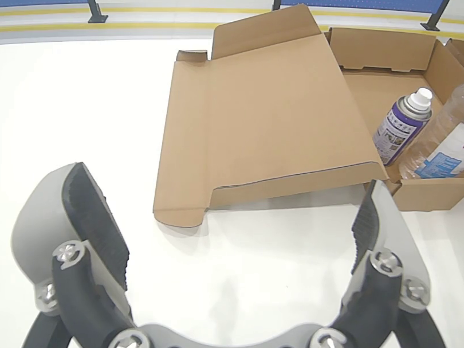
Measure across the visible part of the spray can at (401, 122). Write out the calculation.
Real size ≈ 4.4 cm
Endpoints: (388, 112), (416, 135)
Apparent size = sqrt((416 - 388)^2 + (135 - 112)^2) = 36 px
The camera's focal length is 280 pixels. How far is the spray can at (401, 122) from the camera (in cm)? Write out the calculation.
Depth = focal length * real size / apparent size = 280 * 4.4 / 36 = 34.2 cm
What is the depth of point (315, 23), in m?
0.460
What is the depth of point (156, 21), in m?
2.167
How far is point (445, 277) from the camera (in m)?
0.296
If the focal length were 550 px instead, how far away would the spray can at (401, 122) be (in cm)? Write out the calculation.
Depth = focal length * real size / apparent size = 550 * 4.4 / 36 = 67.2 cm
